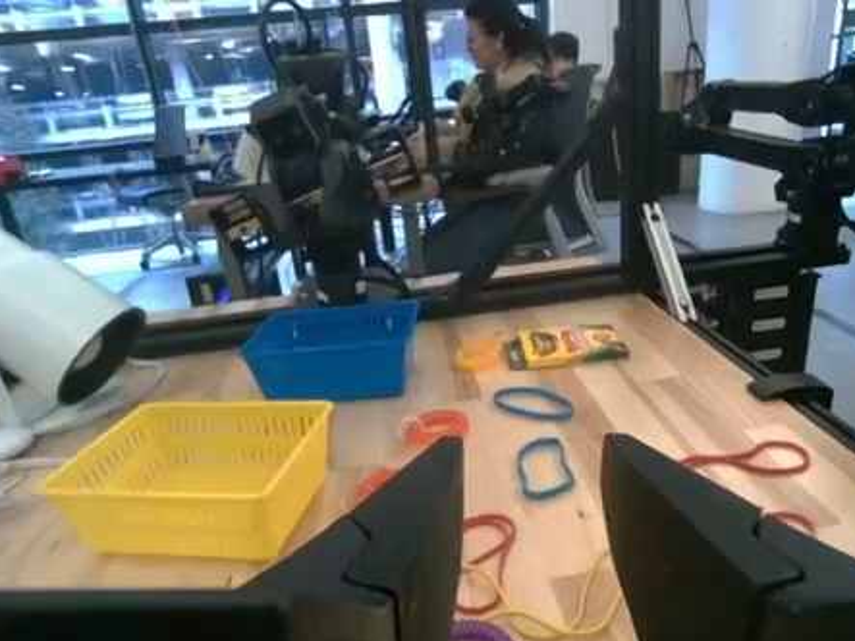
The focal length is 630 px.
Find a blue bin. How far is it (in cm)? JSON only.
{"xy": [321, 354], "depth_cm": 54.6}
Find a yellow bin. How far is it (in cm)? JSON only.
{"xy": [141, 502], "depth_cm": 35.7}
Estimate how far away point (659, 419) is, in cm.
49.1
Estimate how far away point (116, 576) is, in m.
0.376
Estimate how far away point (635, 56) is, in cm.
66.6
